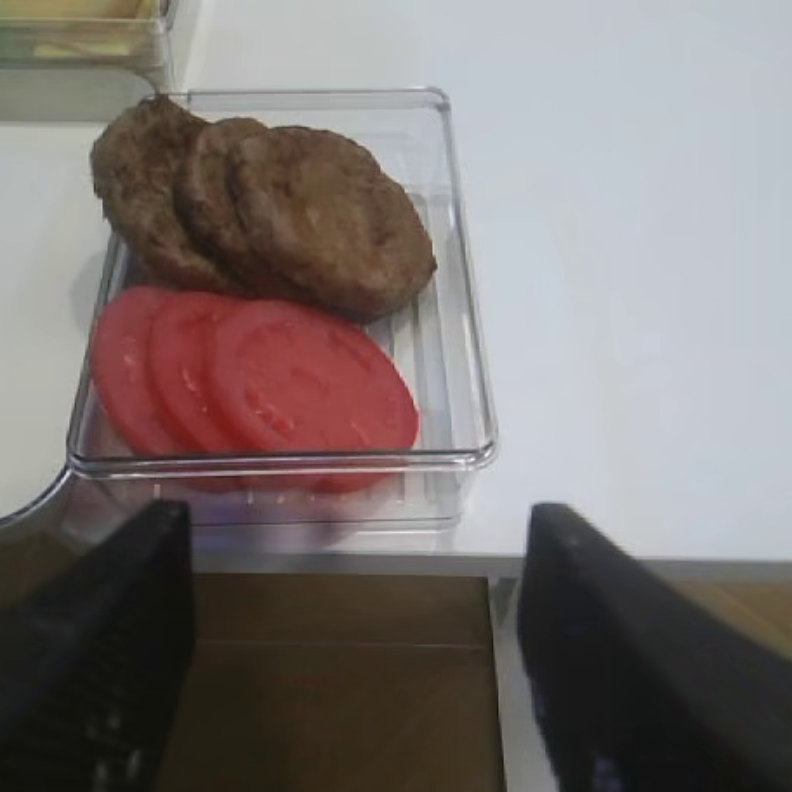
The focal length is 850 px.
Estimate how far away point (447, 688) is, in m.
1.019
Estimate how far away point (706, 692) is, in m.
0.070
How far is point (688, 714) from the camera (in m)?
0.066
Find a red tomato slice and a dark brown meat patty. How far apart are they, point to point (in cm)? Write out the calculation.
Red tomato slice: pixel (120, 346), depth ≈ 28.2 cm
Dark brown meat patty: pixel (139, 151), depth ≈ 31.5 cm
Offset across the image ≈ 7.4 cm
Depth offset = 31.5 - 28.2 = 3.3 cm
Distance = sqrt(offset across the image^2 + depth offset^2) = sqrt(7.4^2 + 3.3^2) = 8.1 cm
